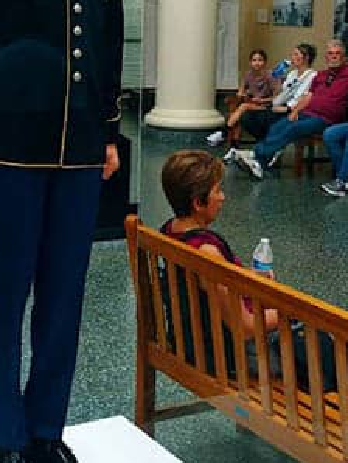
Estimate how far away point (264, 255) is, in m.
2.936
